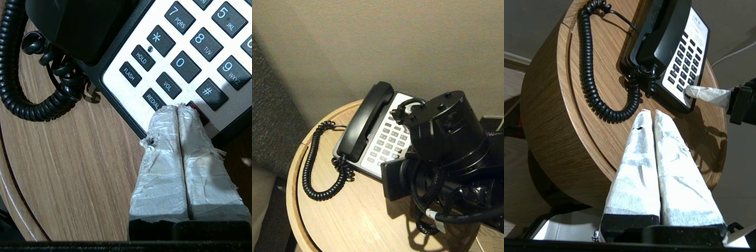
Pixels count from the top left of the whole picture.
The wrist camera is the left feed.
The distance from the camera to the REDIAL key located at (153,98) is 135 millimetres.
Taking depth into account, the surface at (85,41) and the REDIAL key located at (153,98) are 54 millimetres apart.
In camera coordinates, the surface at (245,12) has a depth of 101 millimetres.
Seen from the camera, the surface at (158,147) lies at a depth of 89 millimetres.
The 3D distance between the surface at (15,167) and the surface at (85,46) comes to 169 millimetres.
